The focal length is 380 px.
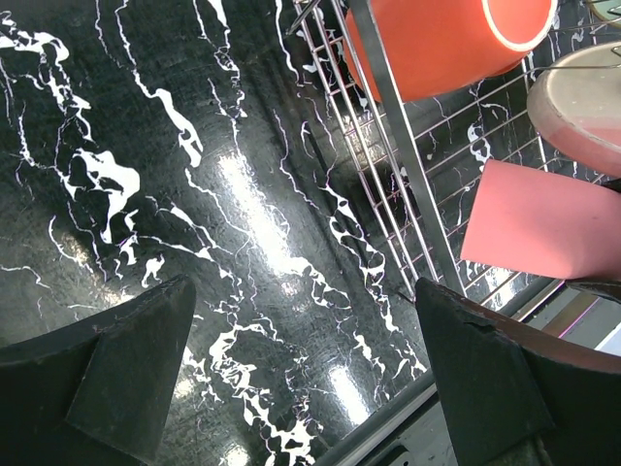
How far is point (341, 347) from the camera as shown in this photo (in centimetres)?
33.1

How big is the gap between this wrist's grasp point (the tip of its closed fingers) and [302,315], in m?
0.166

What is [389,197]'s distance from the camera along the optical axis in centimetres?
32.3

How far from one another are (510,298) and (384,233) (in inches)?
8.26

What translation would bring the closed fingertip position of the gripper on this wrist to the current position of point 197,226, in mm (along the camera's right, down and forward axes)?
(-77, -26, 112)

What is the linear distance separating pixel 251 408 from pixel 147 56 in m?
0.264

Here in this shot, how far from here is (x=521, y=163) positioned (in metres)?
0.395

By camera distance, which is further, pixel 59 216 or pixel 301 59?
pixel 301 59

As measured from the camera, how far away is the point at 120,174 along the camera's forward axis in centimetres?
23.6

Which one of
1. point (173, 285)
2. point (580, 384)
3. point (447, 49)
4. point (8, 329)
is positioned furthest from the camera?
point (8, 329)

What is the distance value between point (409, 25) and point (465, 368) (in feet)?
0.598

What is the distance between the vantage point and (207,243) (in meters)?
0.266

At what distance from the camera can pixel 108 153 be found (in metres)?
0.231

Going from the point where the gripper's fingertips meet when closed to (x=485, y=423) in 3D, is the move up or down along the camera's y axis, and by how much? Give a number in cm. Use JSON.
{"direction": "down", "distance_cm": 2.7}

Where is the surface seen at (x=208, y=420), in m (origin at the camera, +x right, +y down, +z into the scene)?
(-0.079, 0.141, 0.288)

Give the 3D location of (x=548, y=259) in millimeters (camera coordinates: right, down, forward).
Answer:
(152, 15, 241)

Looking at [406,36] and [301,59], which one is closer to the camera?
[406,36]

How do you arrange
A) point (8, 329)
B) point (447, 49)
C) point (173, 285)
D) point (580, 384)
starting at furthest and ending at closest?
point (8, 329) → point (447, 49) → point (173, 285) → point (580, 384)

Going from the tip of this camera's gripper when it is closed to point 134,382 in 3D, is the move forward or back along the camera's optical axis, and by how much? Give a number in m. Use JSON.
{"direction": "back", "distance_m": 0.052}

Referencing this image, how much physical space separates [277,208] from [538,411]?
0.230 meters

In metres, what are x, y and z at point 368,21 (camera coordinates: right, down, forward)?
(0.026, -0.098, 0.171)

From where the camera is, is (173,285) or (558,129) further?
(558,129)

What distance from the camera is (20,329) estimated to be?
8.88 inches

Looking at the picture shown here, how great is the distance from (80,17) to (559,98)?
34.5 centimetres

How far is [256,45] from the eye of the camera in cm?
25.9

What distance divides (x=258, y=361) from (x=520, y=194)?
22.4 cm

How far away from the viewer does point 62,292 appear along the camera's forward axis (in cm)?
23.2
